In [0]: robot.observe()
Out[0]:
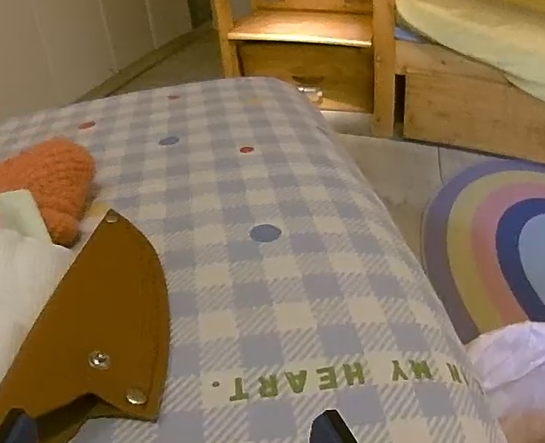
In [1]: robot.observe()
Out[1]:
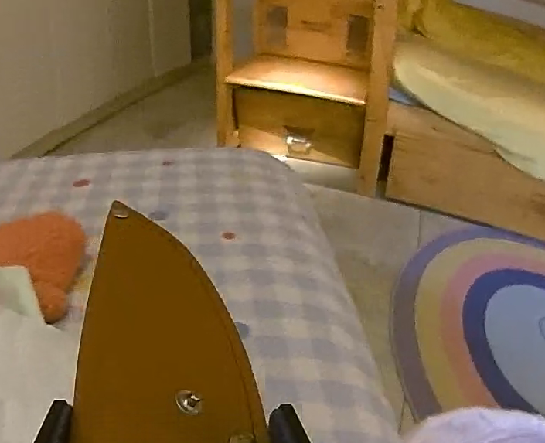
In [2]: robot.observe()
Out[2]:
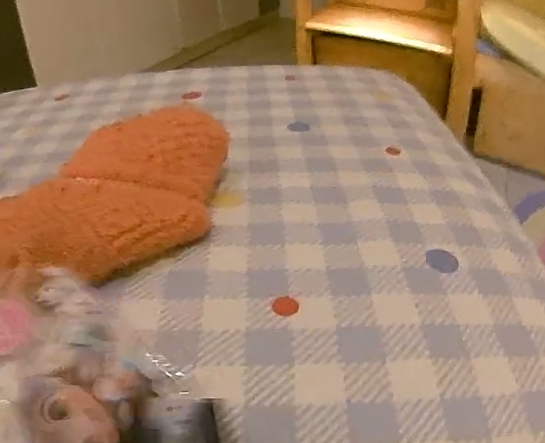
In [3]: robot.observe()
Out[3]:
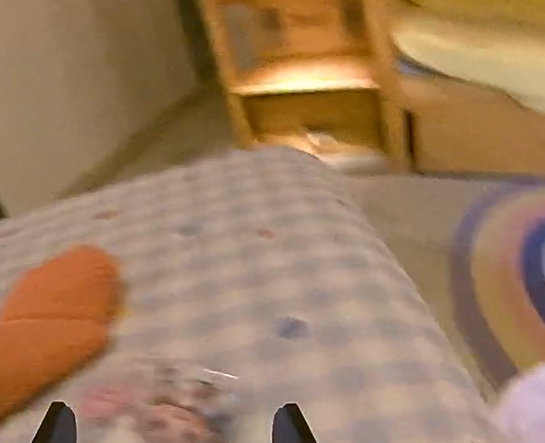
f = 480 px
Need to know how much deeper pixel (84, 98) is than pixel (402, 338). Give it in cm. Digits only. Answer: 139.5
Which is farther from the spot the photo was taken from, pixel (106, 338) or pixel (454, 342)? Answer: pixel (454, 342)
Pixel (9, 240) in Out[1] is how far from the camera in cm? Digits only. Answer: 25.4
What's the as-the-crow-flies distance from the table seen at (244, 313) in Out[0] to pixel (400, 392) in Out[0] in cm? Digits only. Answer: 6.8
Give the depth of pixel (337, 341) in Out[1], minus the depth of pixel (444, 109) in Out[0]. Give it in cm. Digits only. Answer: -95.0
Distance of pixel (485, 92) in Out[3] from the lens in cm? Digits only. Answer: 112.1
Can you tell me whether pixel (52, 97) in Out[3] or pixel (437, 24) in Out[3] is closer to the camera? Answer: pixel (437, 24) in Out[3]
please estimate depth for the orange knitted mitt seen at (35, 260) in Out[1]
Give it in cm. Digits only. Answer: 24.9
